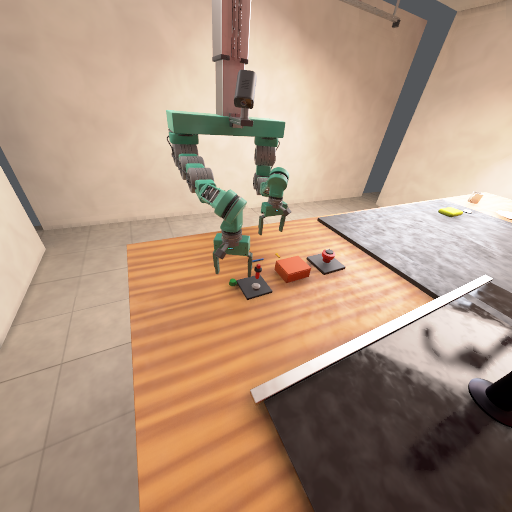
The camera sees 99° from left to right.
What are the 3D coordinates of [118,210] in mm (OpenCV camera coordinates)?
(-1765, -584, 2807)

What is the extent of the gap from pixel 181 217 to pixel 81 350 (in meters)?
2.090

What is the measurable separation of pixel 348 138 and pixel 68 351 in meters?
4.561

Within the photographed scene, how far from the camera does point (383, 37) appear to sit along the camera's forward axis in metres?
3.113

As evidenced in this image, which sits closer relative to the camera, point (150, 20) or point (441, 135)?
point (150, 20)

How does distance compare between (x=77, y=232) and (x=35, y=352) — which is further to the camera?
(x=77, y=232)

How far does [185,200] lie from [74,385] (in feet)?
7.899

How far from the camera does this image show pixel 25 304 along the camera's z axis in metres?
1.709

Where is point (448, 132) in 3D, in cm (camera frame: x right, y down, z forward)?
(283.6, -182.0, 322.2)

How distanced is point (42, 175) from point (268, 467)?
126.29 inches

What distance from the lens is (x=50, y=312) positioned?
1671 millimetres

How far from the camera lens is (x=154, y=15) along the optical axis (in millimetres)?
2043

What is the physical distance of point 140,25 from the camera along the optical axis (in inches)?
80.24

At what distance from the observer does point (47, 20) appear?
1799 millimetres

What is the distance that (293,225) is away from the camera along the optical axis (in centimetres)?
124.9

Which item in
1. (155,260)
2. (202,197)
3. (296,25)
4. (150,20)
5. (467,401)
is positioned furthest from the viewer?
(296,25)

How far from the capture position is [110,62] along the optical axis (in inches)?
81.91

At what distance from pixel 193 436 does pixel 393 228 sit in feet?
4.497

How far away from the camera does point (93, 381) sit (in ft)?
4.294

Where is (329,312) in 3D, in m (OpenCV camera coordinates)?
(0.246, 0.189, 0.732)

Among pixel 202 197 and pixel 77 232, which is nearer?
pixel 202 197

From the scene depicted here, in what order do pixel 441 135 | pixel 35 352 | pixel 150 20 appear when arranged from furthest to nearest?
pixel 441 135 → pixel 150 20 → pixel 35 352

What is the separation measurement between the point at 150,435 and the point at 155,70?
3.018 meters
